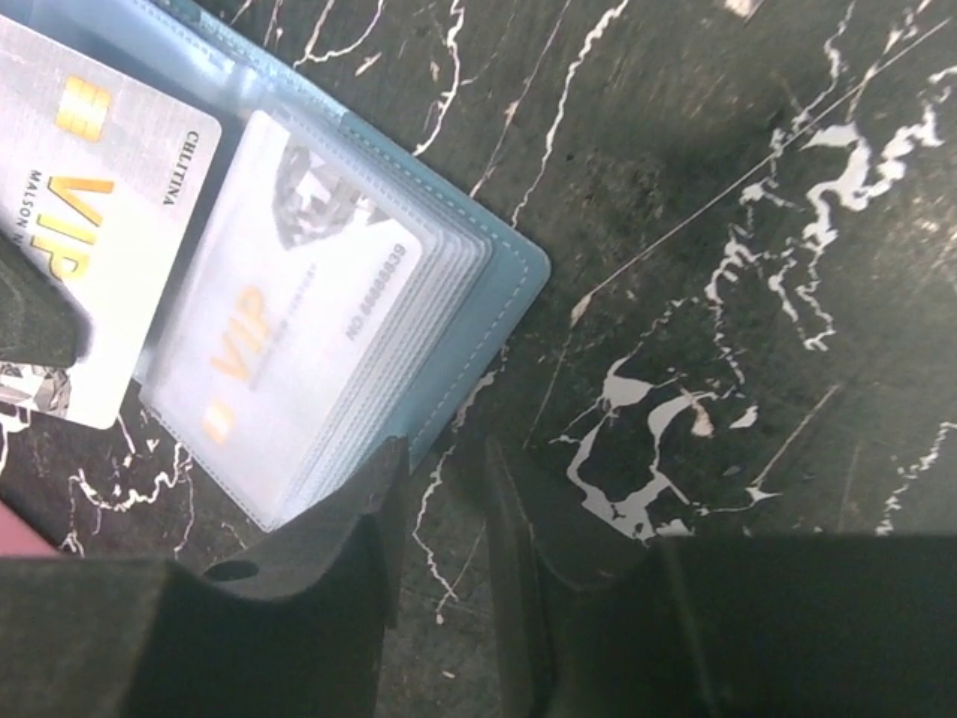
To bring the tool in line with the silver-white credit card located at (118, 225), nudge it left.
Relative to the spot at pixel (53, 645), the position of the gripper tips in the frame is higher.
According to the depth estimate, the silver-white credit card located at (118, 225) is 5.8 in from the camera.
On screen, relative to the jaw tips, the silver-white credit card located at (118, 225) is higher.
